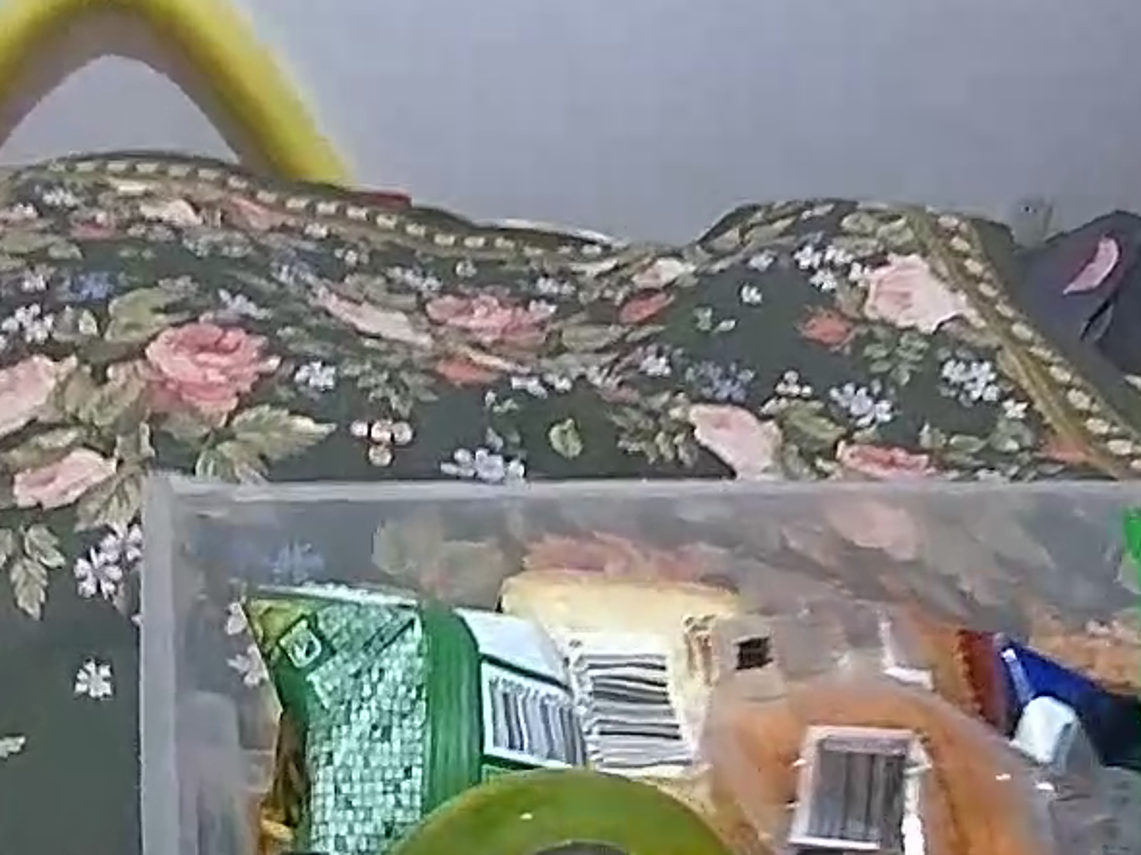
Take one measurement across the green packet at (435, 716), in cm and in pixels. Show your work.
True size ~ 4.3 cm
Endpoints: (285, 741), (572, 695)
Apparent size = sqrt((572 - 285)**2 + (741 - 695)**2) = 291 px
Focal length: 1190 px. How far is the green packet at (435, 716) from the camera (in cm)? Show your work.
Depth = focal length * true size / apparent size = 1190 * 4.3 / 291 = 17.6 cm
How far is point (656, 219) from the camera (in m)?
1.495
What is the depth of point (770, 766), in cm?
17.1
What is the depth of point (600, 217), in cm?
147.0
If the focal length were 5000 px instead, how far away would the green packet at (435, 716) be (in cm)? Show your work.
Depth = focal length * true size / apparent size = 5000 * 4.3 / 291 = 73.9 cm
